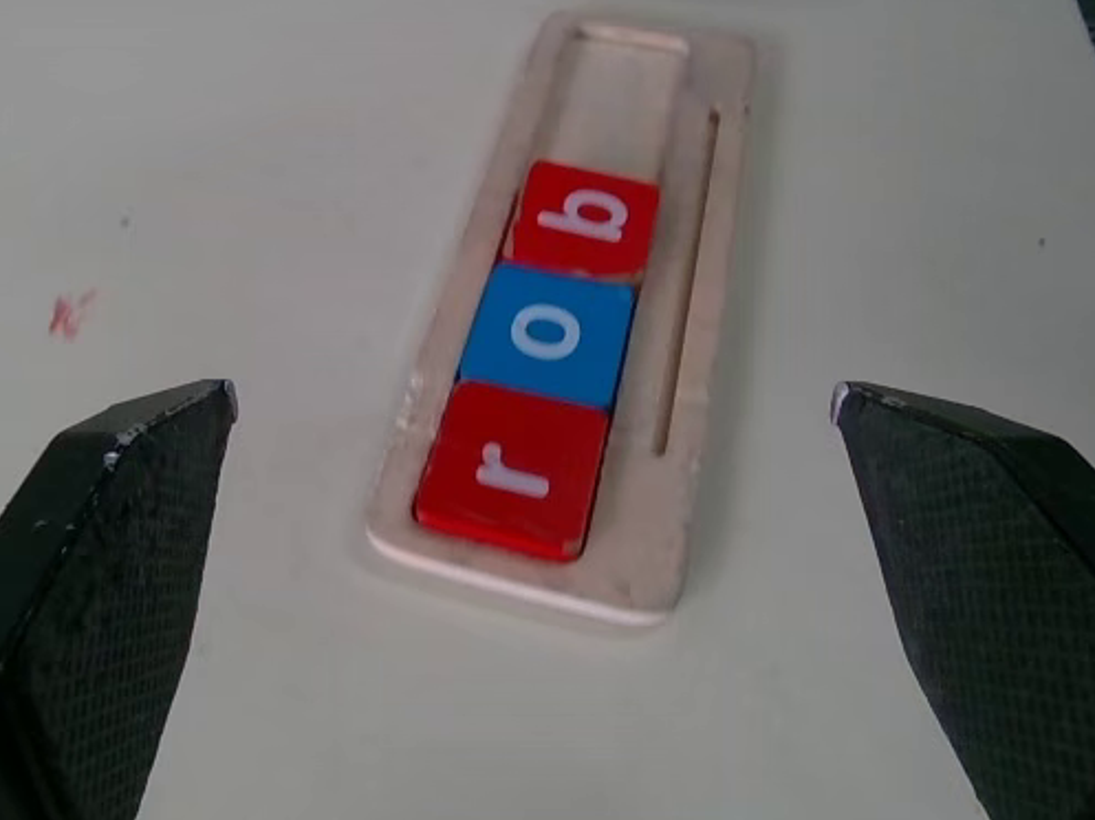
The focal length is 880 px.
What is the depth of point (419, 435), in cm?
17.1
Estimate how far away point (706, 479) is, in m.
0.171
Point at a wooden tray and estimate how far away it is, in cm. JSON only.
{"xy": [618, 100], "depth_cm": 22.7}
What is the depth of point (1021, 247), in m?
0.205
